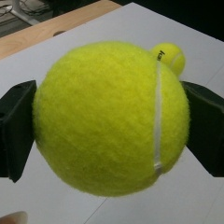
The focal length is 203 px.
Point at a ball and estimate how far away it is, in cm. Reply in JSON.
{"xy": [110, 116], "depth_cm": 7.0}
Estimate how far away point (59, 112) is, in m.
0.077
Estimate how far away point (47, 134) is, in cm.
8.2
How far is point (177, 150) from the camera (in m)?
0.079
